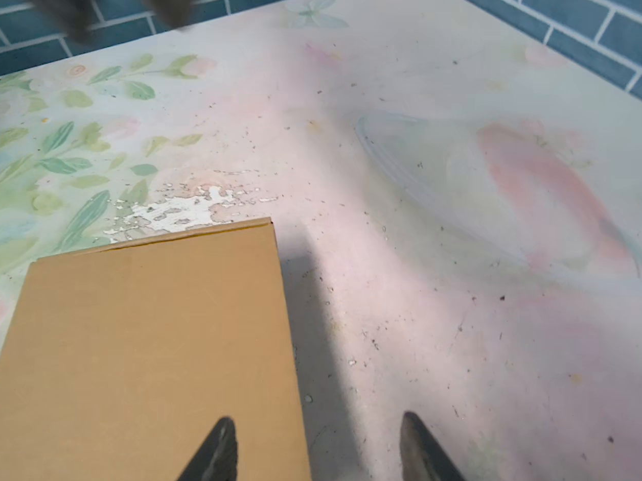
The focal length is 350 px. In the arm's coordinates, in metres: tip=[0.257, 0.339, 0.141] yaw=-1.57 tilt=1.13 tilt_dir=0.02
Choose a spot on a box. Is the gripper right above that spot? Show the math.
Box: pixel (148, 340)
Where the gripper would land: (315, 467)
Gap right in the image ≈ -0.089 m
Gap up in the image ≈ 0.056 m
Image right, in the arm's axes = (cos(yaw), sin(yaw)) = (cos(-1.57), sin(-1.57)) = (0.001, -1.000)
Image up, in the arm's axes = (-sin(yaw), cos(yaw)) = (1.000, 0.001)
Move = gap right * image right + gap up * image up = -0.089 * (0.001, -1.000) + 0.056 * (1.000, 0.001) = (0.056, 0.089) m
Goal = tip + move = (0.257, 0.339) + (0.056, 0.089) = (0.313, 0.428) m
Length of the move = sqrt(0.056^2 + 0.089^2) = 0.105 m
Lined up (within 0.02 m)? 0.105 >= 0.02, so no
